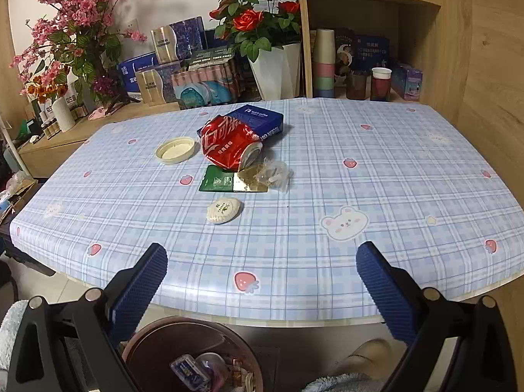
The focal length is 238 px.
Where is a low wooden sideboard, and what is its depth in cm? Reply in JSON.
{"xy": [70, 134], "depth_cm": 93.2}
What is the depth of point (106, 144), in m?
0.616
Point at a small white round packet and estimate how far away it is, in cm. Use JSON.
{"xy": [224, 210], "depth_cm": 33.1}
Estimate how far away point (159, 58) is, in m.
0.820
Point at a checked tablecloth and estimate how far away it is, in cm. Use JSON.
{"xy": [339, 172], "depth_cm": 39.1}
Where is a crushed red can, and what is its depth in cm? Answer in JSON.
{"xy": [230, 146], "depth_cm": 41.3}
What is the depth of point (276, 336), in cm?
60.7
